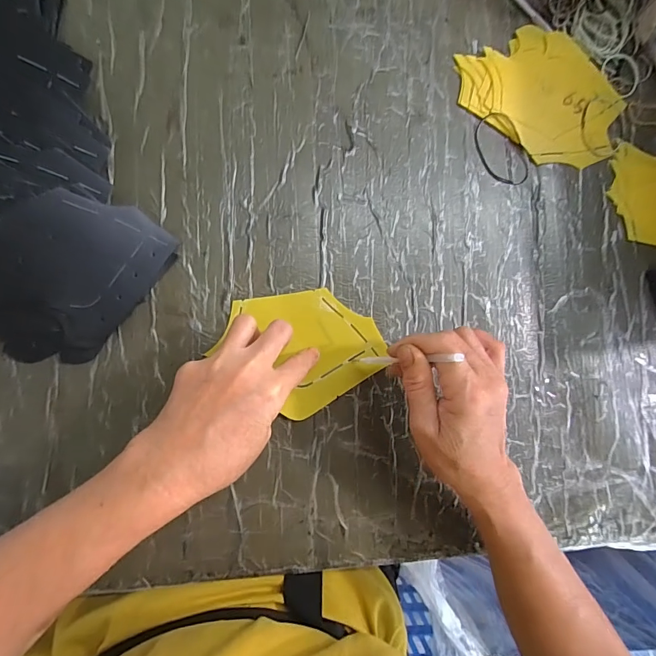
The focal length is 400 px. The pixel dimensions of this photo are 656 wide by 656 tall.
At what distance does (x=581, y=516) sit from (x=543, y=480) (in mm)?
47

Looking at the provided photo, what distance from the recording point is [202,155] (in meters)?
0.34

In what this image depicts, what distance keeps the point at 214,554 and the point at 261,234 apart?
10.30 inches

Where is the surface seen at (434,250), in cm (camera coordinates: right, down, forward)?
(9.7, -7.0, 36.2)

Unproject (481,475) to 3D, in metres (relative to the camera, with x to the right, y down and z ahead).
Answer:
(0.103, 0.099, 0.267)

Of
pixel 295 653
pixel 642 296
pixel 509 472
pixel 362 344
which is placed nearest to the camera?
pixel 295 653

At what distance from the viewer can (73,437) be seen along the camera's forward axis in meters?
0.31

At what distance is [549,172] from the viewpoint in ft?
1.24

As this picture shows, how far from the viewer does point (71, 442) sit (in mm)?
309

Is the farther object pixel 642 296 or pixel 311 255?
pixel 642 296

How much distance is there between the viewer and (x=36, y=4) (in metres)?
0.31

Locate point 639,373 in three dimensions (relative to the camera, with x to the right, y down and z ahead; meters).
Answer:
(0.296, 0.043, 0.378)

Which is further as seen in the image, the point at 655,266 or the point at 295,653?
the point at 655,266

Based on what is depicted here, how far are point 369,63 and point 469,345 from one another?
27.3cm

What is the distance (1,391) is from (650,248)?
0.58 m

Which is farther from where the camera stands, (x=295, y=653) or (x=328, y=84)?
(x=328, y=84)

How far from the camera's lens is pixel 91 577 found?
8.44 inches

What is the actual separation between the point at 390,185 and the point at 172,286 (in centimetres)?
21.0

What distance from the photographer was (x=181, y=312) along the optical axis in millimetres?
328

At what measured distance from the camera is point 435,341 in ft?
0.88

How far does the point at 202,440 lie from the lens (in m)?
0.24

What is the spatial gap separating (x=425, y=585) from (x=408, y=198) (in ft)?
1.58

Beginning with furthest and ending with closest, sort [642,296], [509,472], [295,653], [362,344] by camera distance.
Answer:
1. [642,296]
2. [362,344]
3. [509,472]
4. [295,653]
